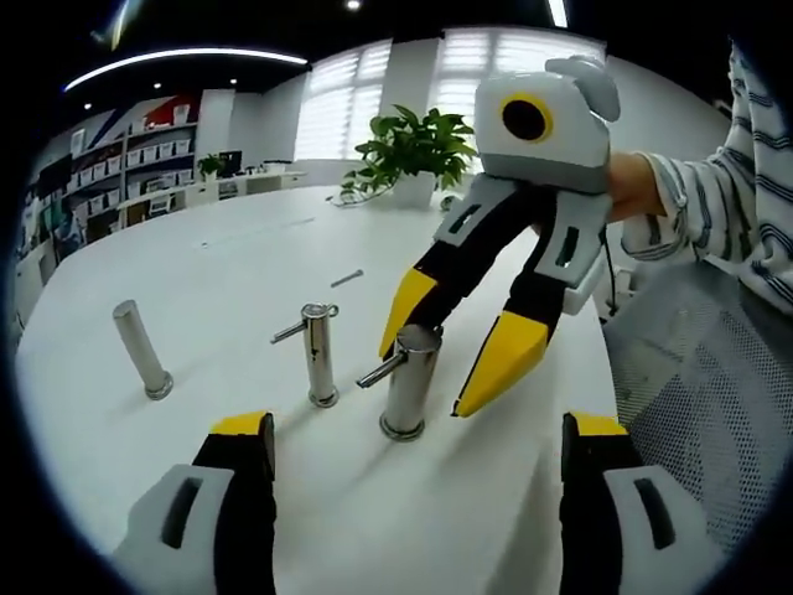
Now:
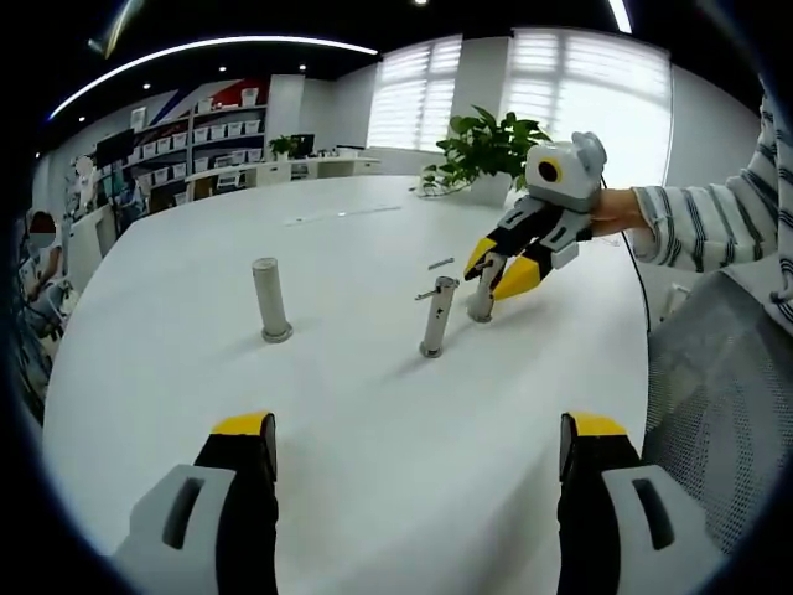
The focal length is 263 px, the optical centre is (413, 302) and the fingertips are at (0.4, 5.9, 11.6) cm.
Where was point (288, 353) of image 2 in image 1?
[170, 407]
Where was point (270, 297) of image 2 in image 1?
[138, 346]
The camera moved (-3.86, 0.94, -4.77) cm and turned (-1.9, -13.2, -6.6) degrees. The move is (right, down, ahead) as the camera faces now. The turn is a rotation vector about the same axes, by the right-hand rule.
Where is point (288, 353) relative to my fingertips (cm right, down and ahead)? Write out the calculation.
In image 1: (170, 407)
Lens distortion: too large to triangulate
Estimated depth ~ 18.1 cm
Right of the camera ~ -9.5 cm
Down from the camera ~ 3.9 cm
From the fingertips = (right, down, depth) - fingertips = (-9.5, 3.9, 18.1) - (0.4, 5.9, 11.6) = (-9.9, -2.0, 6.5) cm
Between the fingers? no
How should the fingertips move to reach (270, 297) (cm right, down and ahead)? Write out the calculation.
In image 1: (138, 346)
Lens distortion: too large to triangulate
Estimated depth ~ 17.2 cm
Right of the camera ~ -10.4 cm
Down from the camera ~ -0.4 cm
From the fingertips = (right, down, depth) - fingertips = (-10.4, -0.4, 17.2) - (0.4, 5.9, 11.6) = (-10.8, -6.3, 5.6) cm
Between the fingers? no
